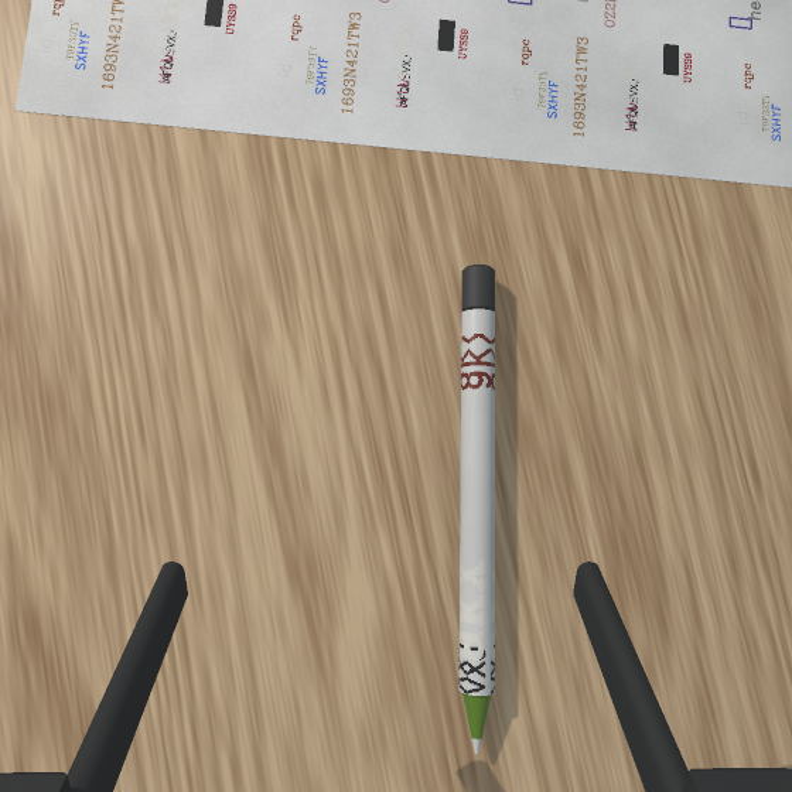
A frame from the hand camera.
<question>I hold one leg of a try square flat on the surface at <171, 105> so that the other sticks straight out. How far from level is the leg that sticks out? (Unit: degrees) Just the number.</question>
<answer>90</answer>
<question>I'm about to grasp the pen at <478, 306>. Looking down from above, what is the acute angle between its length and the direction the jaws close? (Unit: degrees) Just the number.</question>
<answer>89</answer>
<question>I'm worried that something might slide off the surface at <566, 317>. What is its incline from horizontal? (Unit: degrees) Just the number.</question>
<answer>0</answer>
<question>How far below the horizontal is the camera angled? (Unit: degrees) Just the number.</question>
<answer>82</answer>
